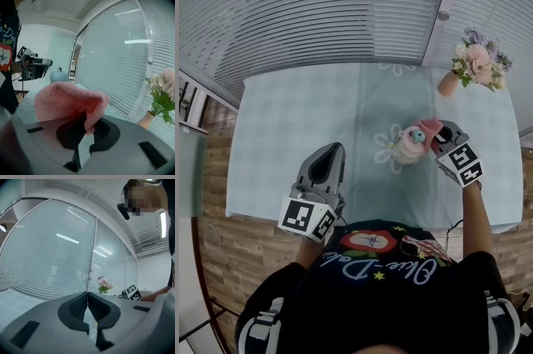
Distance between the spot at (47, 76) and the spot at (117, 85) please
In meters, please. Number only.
2.091
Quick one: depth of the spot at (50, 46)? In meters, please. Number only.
1.235
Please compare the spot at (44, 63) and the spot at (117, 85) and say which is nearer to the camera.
spot at (44, 63)
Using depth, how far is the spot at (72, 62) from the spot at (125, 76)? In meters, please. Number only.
2.075
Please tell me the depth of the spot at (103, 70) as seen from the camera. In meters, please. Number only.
0.488
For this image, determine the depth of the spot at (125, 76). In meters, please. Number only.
0.307
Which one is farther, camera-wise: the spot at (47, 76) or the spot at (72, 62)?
spot at (72, 62)
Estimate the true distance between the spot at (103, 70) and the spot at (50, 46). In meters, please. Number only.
1.994
